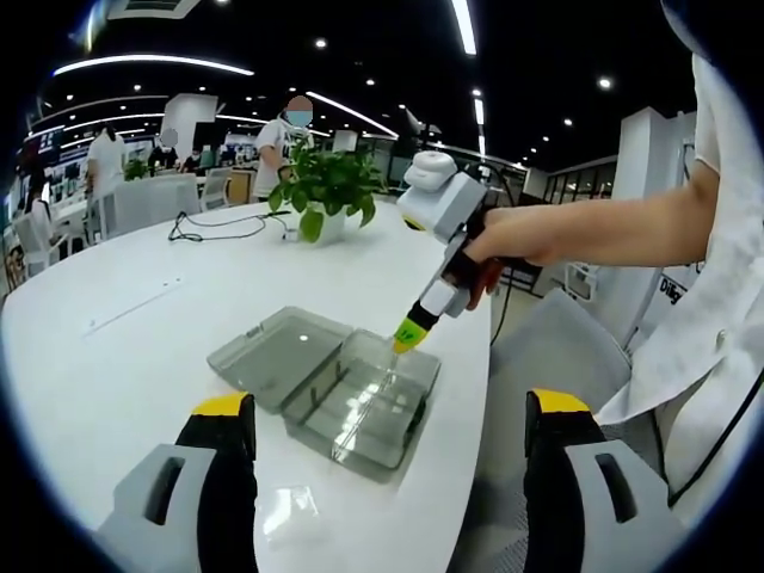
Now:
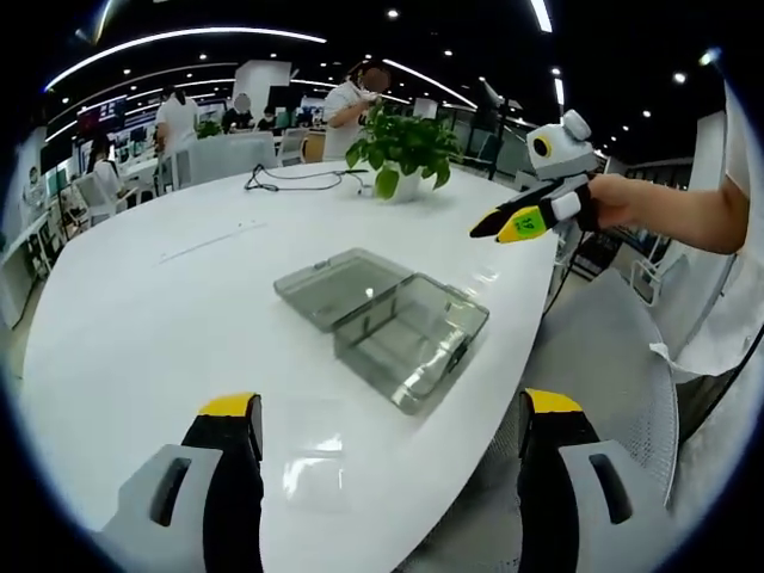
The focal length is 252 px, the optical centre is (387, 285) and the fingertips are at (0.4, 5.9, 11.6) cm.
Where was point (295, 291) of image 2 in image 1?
[231, 366]
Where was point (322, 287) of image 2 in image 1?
[259, 357]
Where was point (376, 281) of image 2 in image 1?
[314, 342]
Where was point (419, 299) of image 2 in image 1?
[363, 357]
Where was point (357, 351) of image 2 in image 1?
[311, 428]
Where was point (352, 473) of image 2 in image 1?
[338, 542]
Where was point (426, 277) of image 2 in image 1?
[367, 332]
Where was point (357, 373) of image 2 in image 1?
[316, 450]
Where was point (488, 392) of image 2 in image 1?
[455, 443]
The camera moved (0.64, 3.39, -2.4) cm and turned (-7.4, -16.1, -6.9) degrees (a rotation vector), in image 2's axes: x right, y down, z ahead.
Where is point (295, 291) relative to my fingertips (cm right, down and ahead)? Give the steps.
Match in image 1: (231, 366)
Lens distortion: too large to triangulate
Estimated depth ≈ 30.2 cm
Right of the camera ≈ -11.6 cm
Down from the camera ≈ 0.8 cm
From the fingertips = (right, down, depth) - fingertips = (-11.6, 0.8, 30.2) - (0.4, 5.9, 11.6) = (-12.0, -5.1, 18.6) cm
Is that point where the fingertips would close? no
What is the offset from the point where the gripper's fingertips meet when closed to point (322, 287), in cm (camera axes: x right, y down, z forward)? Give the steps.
Match in image 1: (259, 357)
Lens distortion: too large to triangulate
Estimated depth ≈ 32.2 cm
Right of the camera = (x - centre x) * depth / focal length = (322 - 387) * 32.2 / 252 = -8.3 cm
Down from the camera = (y - centre y) * depth / focal length = (287 - 285) * 32.2 / 252 = 0.3 cm
From the fingertips = (right, down, depth) - fingertips = (-8.3, 0.3, 32.2) - (0.4, 5.9, 11.6) = (-8.7, -5.6, 20.6) cm
Is that point where the fingertips would close? no
